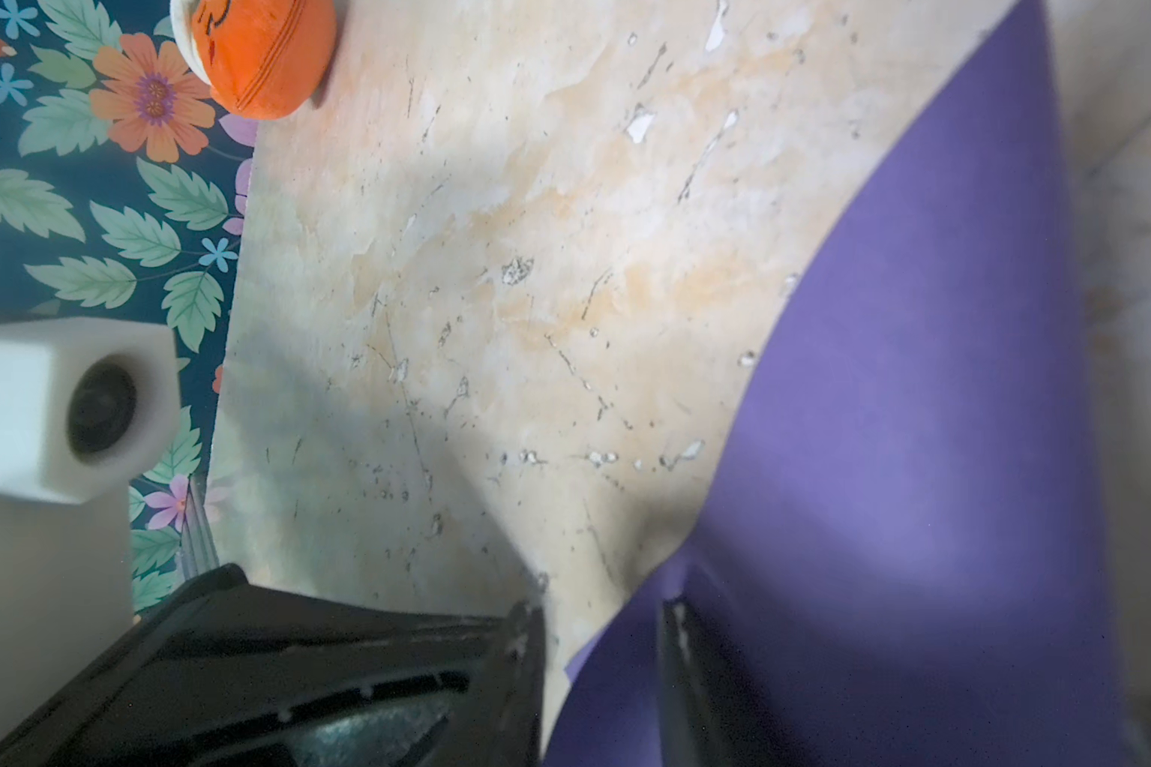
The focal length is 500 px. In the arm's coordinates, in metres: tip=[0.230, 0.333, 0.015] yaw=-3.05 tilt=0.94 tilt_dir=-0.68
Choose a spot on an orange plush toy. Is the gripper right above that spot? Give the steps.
Orange plush toy: pixel (252, 7)
Spot straight below the gripper: (611, 619)
Gap right in the image ~ -0.203 m
Gap up in the image ~ 0.219 m
Image right, in the arm's axes = (cos(yaw), sin(yaw)) = (cos(-3.05), sin(-3.05)) = (-0.996, -0.091)
Image up, in the arm's axes = (-sin(yaw), cos(yaw)) = (0.091, -0.996)
Move = gap right * image right + gap up * image up = -0.203 * (-0.996, -0.091) + 0.219 * (0.091, -0.996) = (0.222, -0.200) m
Target = tip + move = (0.230, 0.333) + (0.222, -0.200) = (0.452, 0.133) m
Length of the move = sqrt(0.222**2 + (-0.200)**2) = 0.299 m
Lined up (within 0.02 m)? 0.299 >= 0.02, so no
